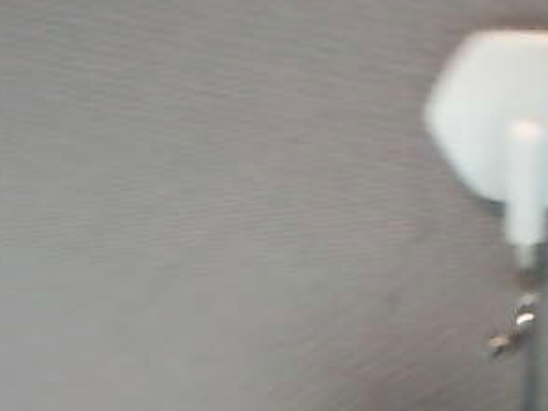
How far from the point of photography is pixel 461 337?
6.46 inches

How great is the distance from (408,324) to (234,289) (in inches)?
1.60

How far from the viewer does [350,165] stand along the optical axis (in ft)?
0.513

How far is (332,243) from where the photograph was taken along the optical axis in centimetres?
16.7

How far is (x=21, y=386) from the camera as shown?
9.72 inches

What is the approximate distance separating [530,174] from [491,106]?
0.013 m

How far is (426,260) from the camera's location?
0.158 m

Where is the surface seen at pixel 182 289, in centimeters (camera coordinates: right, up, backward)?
(-2.0, -1.9, -19.6)

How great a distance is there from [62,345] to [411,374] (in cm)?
9.8

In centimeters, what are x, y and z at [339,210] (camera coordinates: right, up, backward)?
(1.3, -0.1, -16.3)

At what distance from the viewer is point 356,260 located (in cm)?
16.7

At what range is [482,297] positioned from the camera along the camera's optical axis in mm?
157

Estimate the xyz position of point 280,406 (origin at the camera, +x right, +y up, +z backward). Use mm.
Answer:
(2, -47, -200)

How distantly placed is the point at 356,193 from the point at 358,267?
0.017 meters

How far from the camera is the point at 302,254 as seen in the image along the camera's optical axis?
0.567 feet

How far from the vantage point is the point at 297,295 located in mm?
179
